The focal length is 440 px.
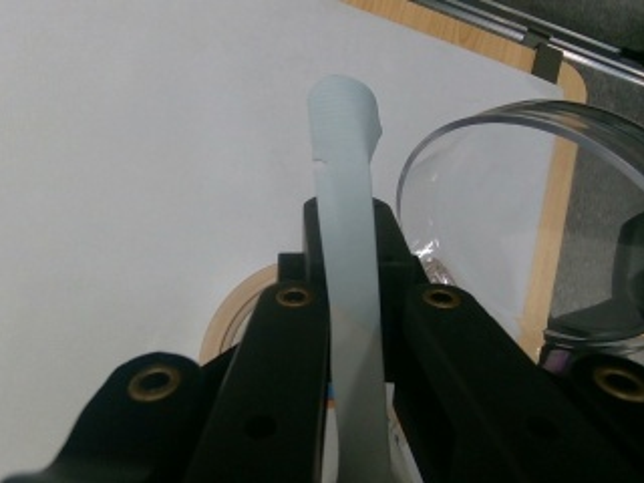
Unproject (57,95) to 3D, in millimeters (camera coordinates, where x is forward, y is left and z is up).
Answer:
(253, 156, 86)

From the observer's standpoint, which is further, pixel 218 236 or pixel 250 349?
pixel 218 236

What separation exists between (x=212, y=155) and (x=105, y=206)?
2.62 inches

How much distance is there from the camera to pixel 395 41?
11.71 inches

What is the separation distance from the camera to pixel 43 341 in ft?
0.732

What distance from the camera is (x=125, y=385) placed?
60mm

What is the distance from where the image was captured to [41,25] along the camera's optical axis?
0.857 feet

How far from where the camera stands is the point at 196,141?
0.260 metres

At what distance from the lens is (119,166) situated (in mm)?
250

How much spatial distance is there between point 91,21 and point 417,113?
0.701 feet

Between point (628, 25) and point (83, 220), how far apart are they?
1.427 m

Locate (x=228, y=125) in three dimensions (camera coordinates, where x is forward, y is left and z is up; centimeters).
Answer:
(26.5, 5.7, 7.1)

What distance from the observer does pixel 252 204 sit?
0.842 ft

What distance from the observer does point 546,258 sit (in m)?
0.287

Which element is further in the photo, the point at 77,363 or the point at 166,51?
the point at 166,51

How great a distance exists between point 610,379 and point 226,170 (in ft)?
0.747

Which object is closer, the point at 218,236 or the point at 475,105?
the point at 218,236
